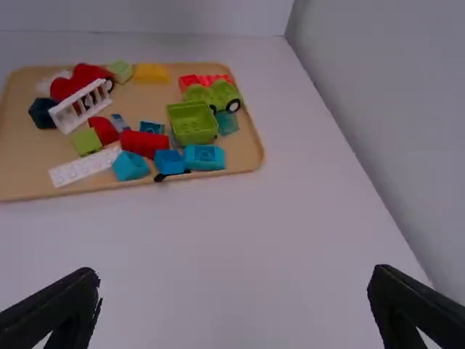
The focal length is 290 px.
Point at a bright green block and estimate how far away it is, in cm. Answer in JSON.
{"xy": [86, 141], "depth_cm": 39.1}
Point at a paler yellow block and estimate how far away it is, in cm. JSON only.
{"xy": [146, 72], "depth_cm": 50.4}
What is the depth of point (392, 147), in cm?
44.4
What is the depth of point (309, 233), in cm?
38.6
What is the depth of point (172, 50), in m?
0.59
